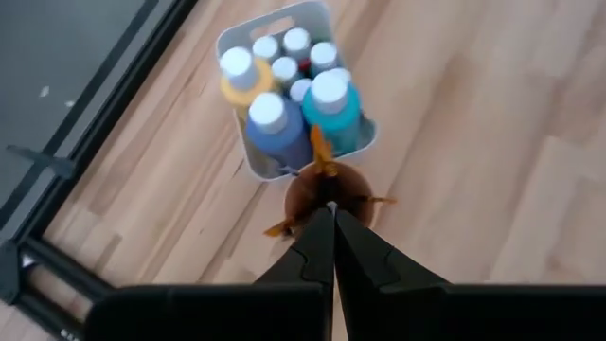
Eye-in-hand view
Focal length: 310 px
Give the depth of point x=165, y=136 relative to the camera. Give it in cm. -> About 42.9 centimetres.
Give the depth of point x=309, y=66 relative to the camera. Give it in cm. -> About 33.3 centimetres.
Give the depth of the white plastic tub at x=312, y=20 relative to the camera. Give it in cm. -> About 37.2 centimetres.
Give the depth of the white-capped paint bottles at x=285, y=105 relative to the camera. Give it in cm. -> About 25.7 centimetres.
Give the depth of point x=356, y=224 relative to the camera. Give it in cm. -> About 9.1 centimetres.
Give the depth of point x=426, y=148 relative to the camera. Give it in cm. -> About 37.9 centimetres.
